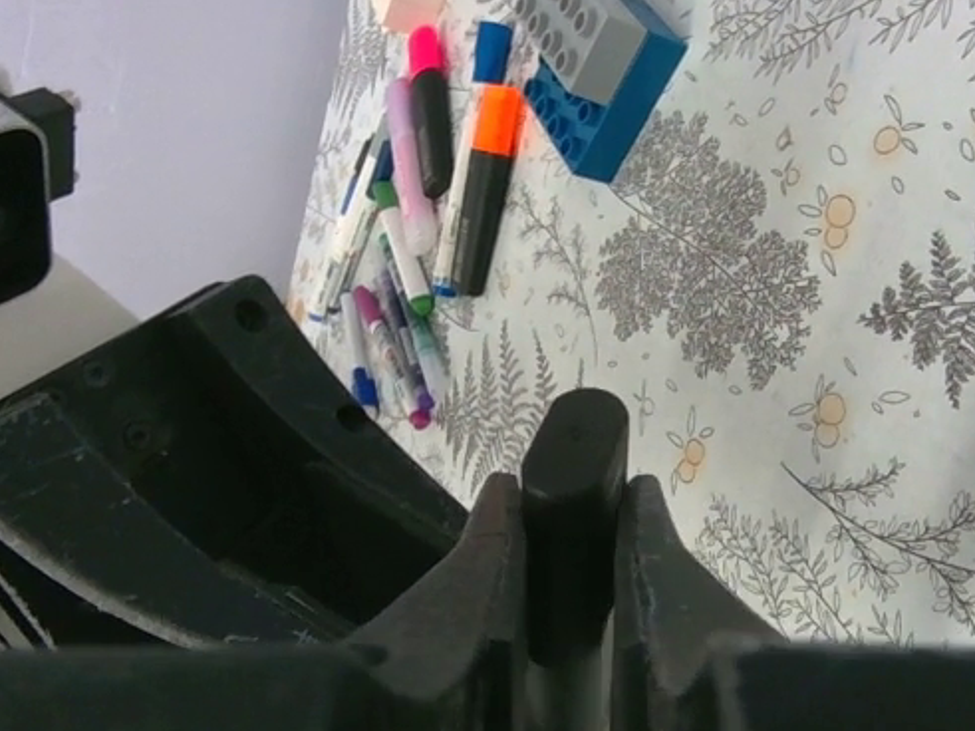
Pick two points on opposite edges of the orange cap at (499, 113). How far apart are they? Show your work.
Physical span ≈ 3.4 cm
Edges: (492, 154), (504, 86)
Span in the image = √((504 - 492)² + (154 - 86)²) = 69 px
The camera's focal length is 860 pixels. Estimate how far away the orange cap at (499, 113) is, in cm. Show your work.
Depth = focal length × physical span / span in the image = 860 × 3.4 / 69 = 42.4 cm
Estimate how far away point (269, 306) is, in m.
0.194
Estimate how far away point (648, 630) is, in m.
0.080
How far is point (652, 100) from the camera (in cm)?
33.8
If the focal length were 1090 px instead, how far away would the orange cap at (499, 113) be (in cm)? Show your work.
Depth = focal length × physical span / span in the image = 1090 × 3.4 / 69 = 53.7 cm
